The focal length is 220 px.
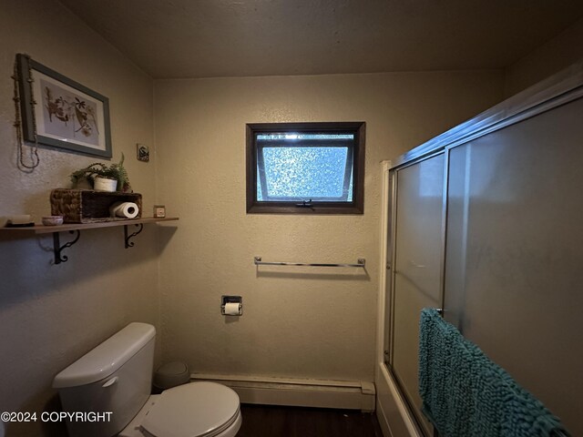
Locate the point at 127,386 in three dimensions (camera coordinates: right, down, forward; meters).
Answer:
(-0.77, 0.79, 1.05)

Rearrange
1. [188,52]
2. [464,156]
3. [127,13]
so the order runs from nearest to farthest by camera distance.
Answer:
[464,156] → [127,13] → [188,52]

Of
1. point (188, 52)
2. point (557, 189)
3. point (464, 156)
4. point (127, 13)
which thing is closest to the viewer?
point (557, 189)

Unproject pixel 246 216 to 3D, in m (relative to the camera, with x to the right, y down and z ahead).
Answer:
(-0.31, -0.02, 1.57)

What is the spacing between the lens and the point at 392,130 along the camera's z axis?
1.48 metres

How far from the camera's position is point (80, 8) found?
1004 millimetres

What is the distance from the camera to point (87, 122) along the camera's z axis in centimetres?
110

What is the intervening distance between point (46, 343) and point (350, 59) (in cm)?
204

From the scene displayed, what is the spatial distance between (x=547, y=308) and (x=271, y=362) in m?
1.52

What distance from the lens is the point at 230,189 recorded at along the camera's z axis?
5.12 ft

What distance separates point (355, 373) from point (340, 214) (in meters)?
1.12

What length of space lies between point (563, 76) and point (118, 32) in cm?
173

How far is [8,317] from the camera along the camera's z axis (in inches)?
32.4

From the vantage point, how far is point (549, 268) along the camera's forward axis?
0.58 metres

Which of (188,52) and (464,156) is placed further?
(188,52)

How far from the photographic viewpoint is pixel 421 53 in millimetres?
1268

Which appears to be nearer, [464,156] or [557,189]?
[557,189]

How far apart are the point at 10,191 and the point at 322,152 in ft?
4.94

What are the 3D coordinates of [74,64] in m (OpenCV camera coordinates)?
(-1.01, -0.72, 1.04)

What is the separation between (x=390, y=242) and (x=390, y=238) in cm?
2

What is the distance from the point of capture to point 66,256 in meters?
1.01

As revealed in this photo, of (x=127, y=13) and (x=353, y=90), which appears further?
(x=353, y=90)

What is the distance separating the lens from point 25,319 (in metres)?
0.87
